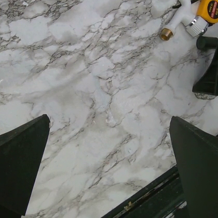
> Sideways, where's the yellow tape measure at column 208, row 9 compared to the fingertips?
A. 20.3 centimeters to the right
B. 20.3 centimeters to the left
A
